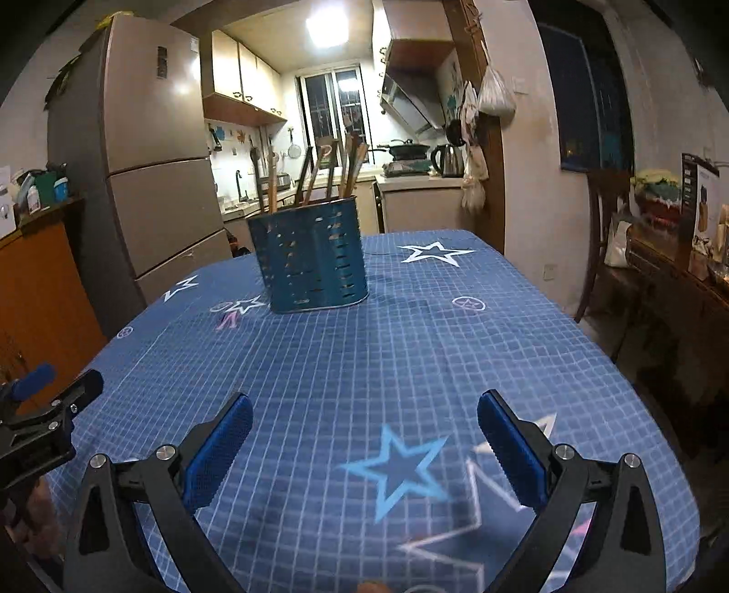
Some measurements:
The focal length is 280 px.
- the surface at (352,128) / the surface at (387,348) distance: 132.8 in
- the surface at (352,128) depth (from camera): 111.6 in
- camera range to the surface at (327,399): 9.1 in
